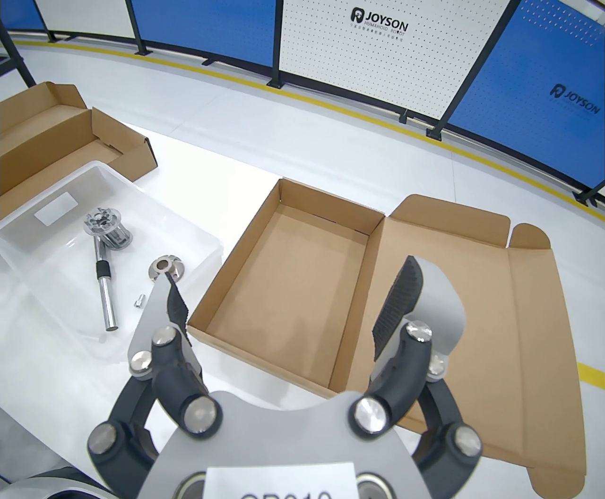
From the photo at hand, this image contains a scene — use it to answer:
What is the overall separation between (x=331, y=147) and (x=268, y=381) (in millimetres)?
1419

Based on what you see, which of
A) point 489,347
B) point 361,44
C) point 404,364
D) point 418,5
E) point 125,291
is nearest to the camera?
point 404,364

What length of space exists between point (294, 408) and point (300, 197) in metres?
0.34

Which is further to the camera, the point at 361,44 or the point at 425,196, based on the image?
the point at 361,44

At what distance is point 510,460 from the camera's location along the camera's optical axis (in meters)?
0.21

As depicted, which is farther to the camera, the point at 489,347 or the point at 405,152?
the point at 405,152

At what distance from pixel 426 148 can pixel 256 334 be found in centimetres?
179.3

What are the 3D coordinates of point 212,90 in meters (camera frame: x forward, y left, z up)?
(1.615, 0.605, 1.141)

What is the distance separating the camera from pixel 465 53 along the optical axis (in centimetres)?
114.4

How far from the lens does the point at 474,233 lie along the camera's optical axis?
1.190 ft

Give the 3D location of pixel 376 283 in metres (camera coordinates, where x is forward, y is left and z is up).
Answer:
(0.329, -0.118, -0.056)

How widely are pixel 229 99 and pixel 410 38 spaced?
1.19m

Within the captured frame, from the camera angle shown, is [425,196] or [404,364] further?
[425,196]

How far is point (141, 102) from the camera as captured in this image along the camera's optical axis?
142.8cm

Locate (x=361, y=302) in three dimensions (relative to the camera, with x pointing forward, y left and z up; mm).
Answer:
(334, -97, -84)

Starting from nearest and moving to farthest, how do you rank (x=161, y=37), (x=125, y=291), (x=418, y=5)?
(x=125, y=291) < (x=418, y=5) < (x=161, y=37)

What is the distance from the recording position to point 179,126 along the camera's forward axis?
1353 mm

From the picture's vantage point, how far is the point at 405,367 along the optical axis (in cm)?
6.8

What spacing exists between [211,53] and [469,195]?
2.16m

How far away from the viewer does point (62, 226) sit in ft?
1.24

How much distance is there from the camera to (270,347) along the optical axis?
333 mm

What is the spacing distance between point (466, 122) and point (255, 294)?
1.88 m

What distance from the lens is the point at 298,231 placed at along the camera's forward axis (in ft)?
1.45
